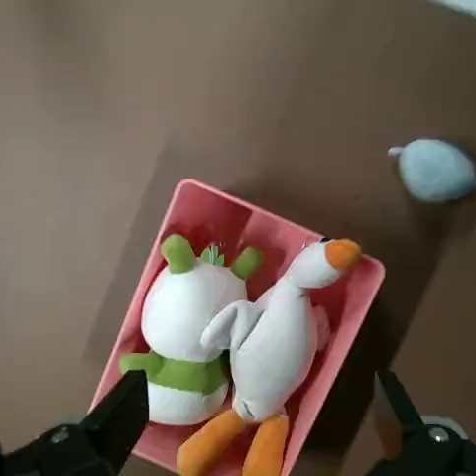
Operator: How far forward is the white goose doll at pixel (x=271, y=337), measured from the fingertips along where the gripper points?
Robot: Around 26.3 cm forward.
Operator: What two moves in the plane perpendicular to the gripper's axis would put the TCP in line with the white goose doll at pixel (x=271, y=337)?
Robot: Move 0.8 cm left and 8.5 cm down.
